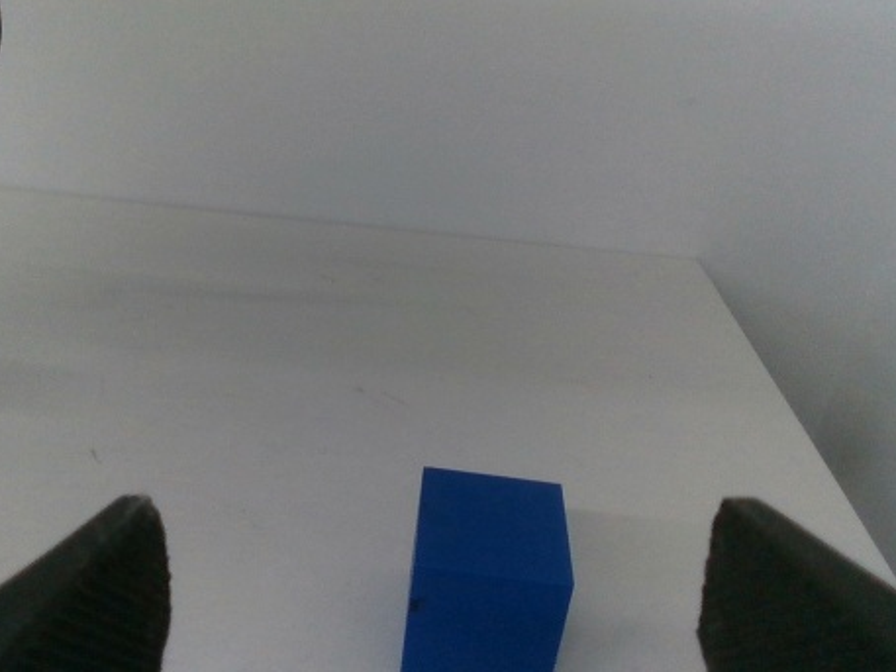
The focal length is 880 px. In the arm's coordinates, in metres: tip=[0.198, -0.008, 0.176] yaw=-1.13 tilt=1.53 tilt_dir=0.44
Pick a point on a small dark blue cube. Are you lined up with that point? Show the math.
Small dark blue cube: pixel (493, 567)
Going straight down, the gripper lands: below the image
Error right in the image: about 0.030 m
Error up in the image: about 0.120 m
Image right, in the arm's axes = (cos(yaw), sin(yaw)) = (cos(-1.13), sin(-1.13)) = (0.427, -0.904)
Image up, in the arm's axes = (-sin(yaw), cos(yaw)) = (0.904, 0.427)
Move = error right * image right + error up * image up = 0.030 * (0.427, -0.904) + 0.120 * (0.904, 0.427) = (0.121, 0.024) m
Target = tip + move = (0.198, -0.008) + (0.121, 0.024) = (0.319, 0.016) m
Distance to move = sqrt(0.121^2 + 0.024^2) = 0.123 m
Lined up (within 0.02 m)? 0.123 >= 0.02, so no
